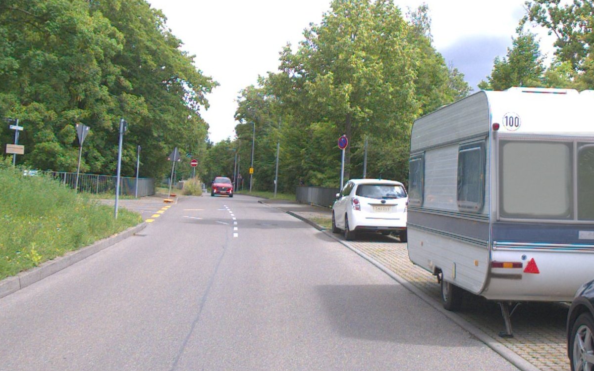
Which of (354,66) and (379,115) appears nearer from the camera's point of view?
(354,66)

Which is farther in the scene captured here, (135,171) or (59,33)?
(135,171)

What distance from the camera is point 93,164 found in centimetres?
4389

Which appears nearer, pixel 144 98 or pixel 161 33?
pixel 144 98

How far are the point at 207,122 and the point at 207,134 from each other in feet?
14.2

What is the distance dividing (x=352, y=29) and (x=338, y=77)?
1.65m

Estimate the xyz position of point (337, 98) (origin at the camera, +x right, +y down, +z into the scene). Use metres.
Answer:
(1.37, -2.80, 26.78)

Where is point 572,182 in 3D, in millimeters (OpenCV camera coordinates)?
(2754, -28, 7900)

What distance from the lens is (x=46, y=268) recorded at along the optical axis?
1231cm

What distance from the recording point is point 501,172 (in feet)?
25.7

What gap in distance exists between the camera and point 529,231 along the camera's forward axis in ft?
25.5

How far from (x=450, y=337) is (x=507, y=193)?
158 centimetres

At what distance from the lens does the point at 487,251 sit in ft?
26.3

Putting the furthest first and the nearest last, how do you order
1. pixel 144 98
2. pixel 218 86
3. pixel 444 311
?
pixel 218 86, pixel 144 98, pixel 444 311

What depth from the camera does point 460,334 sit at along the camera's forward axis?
8.54 metres

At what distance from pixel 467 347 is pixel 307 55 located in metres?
20.7

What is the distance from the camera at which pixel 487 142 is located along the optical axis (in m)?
8.01

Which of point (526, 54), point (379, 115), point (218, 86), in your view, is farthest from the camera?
point (218, 86)

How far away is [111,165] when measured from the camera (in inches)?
1872

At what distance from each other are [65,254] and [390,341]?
7751 millimetres

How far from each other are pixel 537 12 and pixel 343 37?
24.1 m

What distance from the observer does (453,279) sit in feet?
30.8

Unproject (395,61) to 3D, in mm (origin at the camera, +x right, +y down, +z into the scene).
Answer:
(3435, -4106, 27695)
